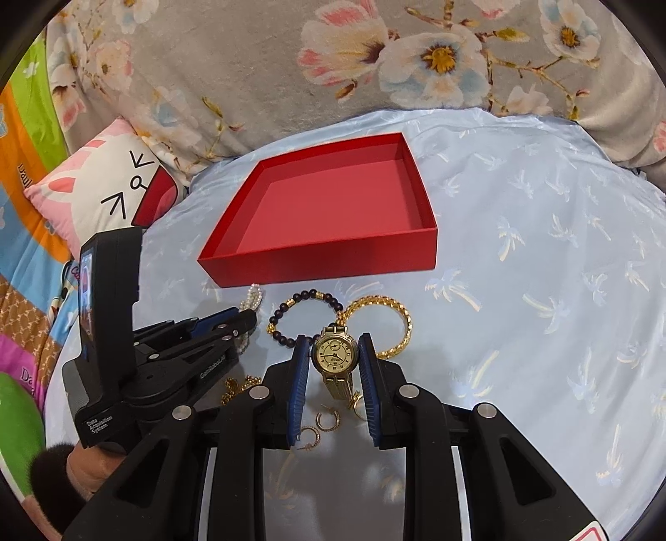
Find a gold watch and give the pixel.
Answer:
(335, 353)

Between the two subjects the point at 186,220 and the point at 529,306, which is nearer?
the point at 529,306

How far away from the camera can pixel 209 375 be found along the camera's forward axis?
0.414 feet

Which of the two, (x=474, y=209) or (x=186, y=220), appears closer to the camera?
(x=474, y=209)

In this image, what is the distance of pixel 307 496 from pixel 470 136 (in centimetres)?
50.4

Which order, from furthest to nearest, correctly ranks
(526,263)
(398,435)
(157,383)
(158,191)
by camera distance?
1. (158,191)
2. (526,263)
3. (157,383)
4. (398,435)

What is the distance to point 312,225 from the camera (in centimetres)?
31.7

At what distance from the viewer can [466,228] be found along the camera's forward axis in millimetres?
250

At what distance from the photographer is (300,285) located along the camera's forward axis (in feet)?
0.845

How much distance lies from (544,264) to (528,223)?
6.0cm

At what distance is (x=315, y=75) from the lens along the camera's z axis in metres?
0.380

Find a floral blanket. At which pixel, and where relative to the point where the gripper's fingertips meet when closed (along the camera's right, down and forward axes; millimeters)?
(333,62), offset (-3, -440, 223)

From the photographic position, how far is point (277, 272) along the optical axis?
25.2cm

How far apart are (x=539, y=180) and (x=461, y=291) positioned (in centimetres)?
23.4

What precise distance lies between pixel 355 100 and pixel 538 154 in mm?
358

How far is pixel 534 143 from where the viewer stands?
0.289 m

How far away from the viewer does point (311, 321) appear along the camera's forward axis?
22.7 centimetres

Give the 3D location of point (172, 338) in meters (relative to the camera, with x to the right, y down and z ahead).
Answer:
(-0.133, 0.048, 0.178)

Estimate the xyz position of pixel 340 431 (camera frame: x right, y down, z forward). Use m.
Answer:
(0.004, 0.106, 0.158)

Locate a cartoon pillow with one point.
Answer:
(104,191)
